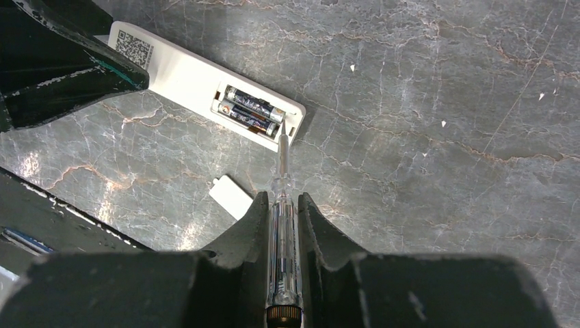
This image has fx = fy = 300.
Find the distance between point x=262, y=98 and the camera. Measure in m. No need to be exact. 0.20 m.
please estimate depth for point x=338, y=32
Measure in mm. 197 mm.
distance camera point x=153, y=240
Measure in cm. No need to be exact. 28 cm.
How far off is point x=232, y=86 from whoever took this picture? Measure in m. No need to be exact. 0.20 m.
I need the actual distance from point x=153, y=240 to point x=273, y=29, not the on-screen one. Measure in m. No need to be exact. 0.22 m.
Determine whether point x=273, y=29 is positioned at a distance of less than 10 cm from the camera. No.
